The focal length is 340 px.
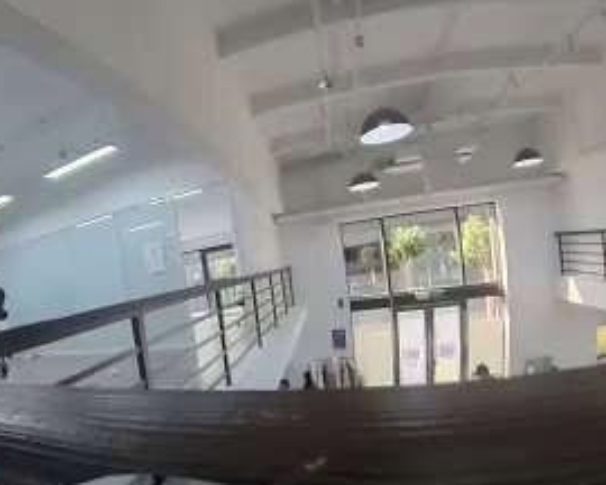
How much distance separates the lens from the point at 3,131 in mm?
3436

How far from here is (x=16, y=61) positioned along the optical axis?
2.515 meters

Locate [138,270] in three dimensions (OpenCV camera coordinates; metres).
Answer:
(-2.485, 0.383, 4.755)

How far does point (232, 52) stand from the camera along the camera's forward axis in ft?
11.799

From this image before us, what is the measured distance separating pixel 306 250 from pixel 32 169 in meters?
5.711

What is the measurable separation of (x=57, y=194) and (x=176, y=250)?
2575 millimetres

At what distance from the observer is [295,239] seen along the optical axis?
25.011 feet

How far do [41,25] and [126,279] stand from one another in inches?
175.24

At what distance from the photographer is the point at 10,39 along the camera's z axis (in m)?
0.898

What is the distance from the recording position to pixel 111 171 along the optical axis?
16.007 feet

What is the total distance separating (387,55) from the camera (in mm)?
4631

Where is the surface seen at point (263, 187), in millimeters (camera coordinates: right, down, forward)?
(-580, -855, 5362)

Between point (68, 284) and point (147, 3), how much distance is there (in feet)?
15.416

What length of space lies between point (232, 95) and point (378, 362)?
20.241 feet

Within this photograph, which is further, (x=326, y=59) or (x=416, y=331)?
(x=416, y=331)

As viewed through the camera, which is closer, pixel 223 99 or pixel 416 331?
pixel 223 99

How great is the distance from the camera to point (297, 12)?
3.546m

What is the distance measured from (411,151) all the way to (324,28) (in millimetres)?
3296

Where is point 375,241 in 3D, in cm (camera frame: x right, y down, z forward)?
(155.3, -3.4, 770.7)

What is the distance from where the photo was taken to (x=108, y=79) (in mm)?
1442

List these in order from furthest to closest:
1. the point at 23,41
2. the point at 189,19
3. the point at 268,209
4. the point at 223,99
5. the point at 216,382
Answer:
the point at 268,209
the point at 223,99
the point at 189,19
the point at 216,382
the point at 23,41

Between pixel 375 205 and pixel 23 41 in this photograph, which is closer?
pixel 23 41

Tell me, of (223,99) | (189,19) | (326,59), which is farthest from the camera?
(326,59)
